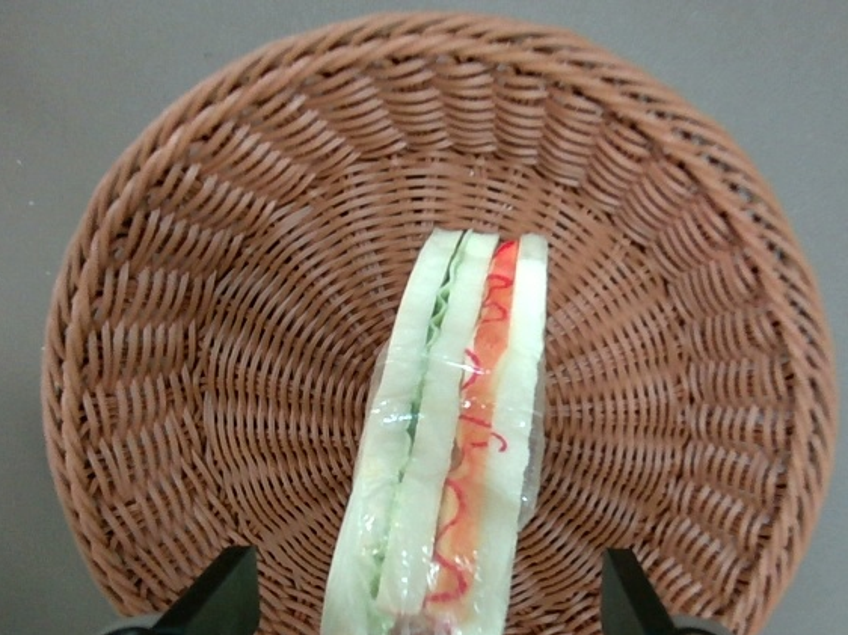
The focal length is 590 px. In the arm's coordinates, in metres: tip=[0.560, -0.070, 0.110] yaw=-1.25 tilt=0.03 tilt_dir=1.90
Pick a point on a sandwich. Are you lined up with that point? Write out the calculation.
Sandwich: at (444, 483)
Going straight down, the gripper lands at: (434, 557)
Error right in the image ≈ 0.002 m
Error up in the image ≈ 0.019 m
Image right, in the arm's axes = (cos(yaw), sin(yaw)) = (cos(-1.25), sin(-1.25)) = (0.315, -0.949)
Image up, in the arm's axes = (-sin(yaw), cos(yaw)) = (0.949, 0.315)
Move = error right * image right + error up * image up = 0.002 * (0.315, -0.949) + 0.019 * (0.949, 0.315) = (0.019, 0.004) m
New position = tip + move = (0.560, -0.070) + (0.019, 0.004) = (0.579, -0.066) m
Distance to move = sqrt(0.019^2 + 0.004^2) = 0.019 m
Lined up (within 0.02 m)? 0.019 < 0.02, so yes
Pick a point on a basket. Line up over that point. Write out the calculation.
Basket: at (219, 302)
Going straight down, the gripper lands at: (434, 557)
Error right in the image ≈ -0.102 m
Error up in the image ≈ 0.067 m
Image right, in the arm's axes = (cos(yaw), sin(yaw)) = (cos(-1.25), sin(-1.25)) = (0.315, -0.949)
Image up, in the arm's axes = (-sin(yaw), cos(yaw)) = (0.949, 0.315)
Move = error right * image right + error up * image up = -0.102 * (0.315, -0.949) + 0.067 * (0.949, 0.315) = (0.031, 0.118) m
New position = tip + move = (0.560, -0.070) + (0.031, 0.118) = (0.591, 0.048) m
Distance to move = sqrt(0.031^2 + 0.118^2) = 0.122 m
Lined up before moving (within 0.02 m)? 0.122 >= 0.02, so no
